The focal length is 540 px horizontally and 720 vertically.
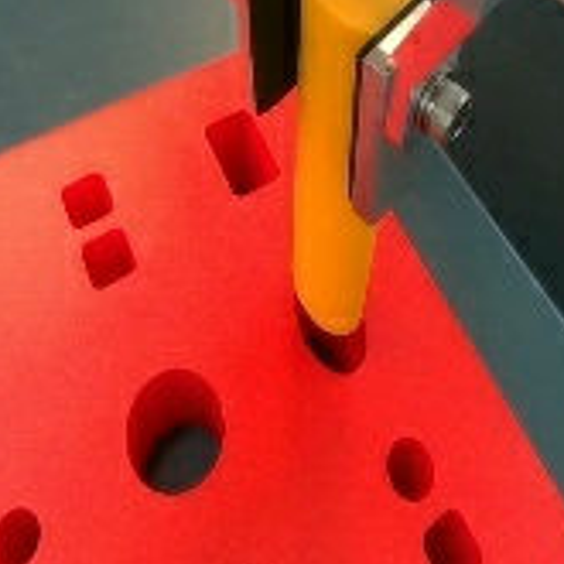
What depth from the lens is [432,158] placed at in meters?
0.323

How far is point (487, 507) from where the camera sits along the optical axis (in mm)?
200

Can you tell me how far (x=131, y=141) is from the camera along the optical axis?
24.6 centimetres

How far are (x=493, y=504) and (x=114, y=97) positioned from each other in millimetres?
260

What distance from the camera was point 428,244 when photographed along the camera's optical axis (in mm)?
300

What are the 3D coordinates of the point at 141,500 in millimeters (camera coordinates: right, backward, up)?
(-48, -190, -57)

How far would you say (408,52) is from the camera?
0.344 ft

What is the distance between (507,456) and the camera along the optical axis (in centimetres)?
20.7

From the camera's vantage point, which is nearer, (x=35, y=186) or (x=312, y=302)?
(x=312, y=302)

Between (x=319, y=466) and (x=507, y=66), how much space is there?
19.4cm

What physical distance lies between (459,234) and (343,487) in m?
0.154

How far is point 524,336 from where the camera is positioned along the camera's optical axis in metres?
0.284

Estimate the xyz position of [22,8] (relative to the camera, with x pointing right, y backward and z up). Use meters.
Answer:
(-0.167, -0.339, 0.132)

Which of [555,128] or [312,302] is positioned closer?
[312,302]

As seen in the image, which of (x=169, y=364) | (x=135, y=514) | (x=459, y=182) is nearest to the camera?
(x=135, y=514)

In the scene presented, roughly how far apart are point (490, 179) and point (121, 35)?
23.9cm

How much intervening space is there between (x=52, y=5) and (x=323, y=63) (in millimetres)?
283

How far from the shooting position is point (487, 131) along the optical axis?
300mm

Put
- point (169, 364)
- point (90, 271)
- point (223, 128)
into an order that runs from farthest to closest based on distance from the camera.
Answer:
point (223, 128), point (90, 271), point (169, 364)

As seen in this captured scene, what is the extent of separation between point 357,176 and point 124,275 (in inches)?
5.79

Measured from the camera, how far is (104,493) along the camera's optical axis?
0.190m

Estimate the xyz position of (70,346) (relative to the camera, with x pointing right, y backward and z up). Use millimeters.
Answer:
(-81, -208, -18)

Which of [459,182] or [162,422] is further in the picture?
[459,182]
